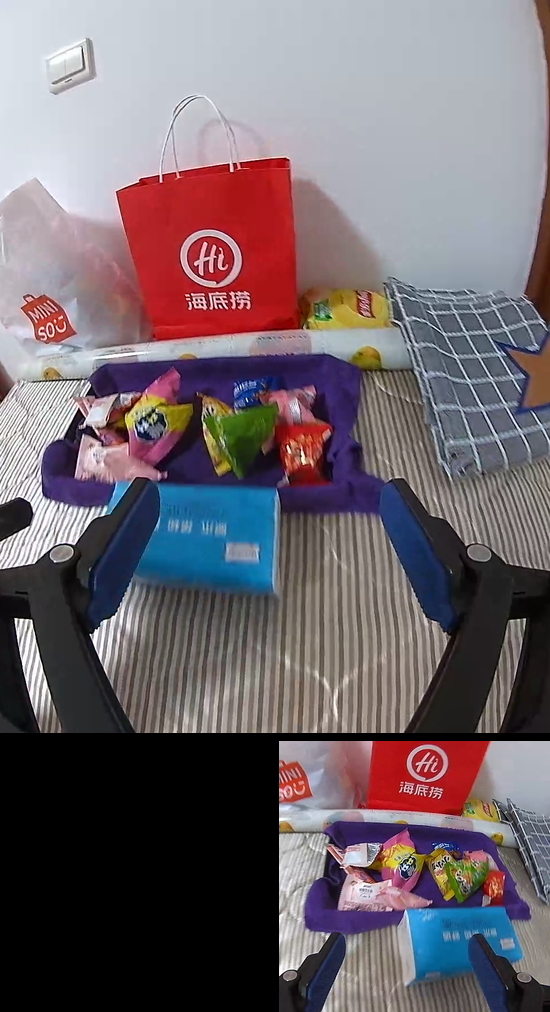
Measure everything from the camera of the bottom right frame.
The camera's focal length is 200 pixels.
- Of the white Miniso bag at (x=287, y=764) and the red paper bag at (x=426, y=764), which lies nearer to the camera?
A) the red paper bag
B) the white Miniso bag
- B
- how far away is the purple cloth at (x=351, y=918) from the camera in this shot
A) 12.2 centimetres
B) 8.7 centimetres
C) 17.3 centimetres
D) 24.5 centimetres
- D
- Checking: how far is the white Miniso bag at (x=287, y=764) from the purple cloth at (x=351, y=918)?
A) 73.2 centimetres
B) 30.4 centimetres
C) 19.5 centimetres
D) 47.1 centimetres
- B
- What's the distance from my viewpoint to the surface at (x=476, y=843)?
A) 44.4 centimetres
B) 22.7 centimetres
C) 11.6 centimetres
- A
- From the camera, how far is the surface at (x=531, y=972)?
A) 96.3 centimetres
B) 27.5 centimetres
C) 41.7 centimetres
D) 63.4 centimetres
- B
